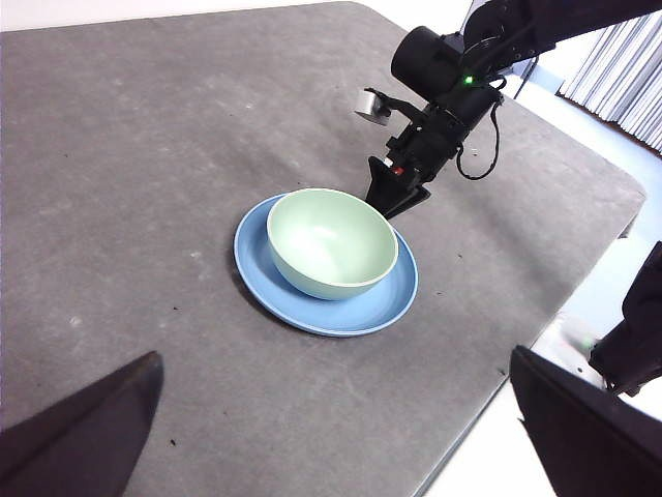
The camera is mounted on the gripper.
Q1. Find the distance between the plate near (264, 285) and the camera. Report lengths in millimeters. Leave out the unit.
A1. 468

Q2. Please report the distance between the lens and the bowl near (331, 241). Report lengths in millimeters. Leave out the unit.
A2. 541

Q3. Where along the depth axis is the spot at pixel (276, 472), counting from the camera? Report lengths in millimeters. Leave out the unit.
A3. 359

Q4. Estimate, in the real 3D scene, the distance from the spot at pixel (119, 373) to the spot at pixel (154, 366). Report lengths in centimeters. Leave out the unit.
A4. 1.1

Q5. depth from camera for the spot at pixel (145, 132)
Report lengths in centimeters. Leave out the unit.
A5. 59.2

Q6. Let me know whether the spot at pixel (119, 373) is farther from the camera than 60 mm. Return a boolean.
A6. true

